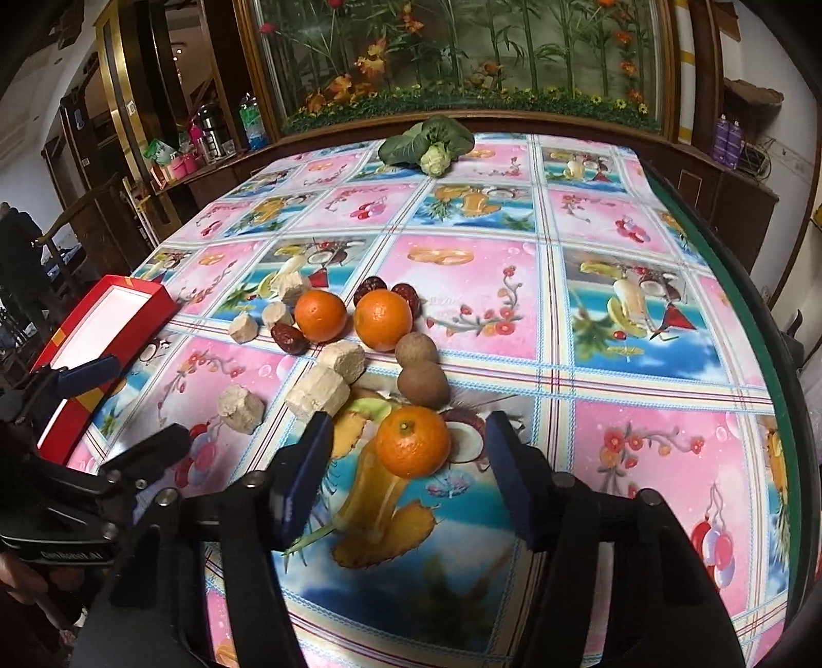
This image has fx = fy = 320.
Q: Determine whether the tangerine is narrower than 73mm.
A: yep
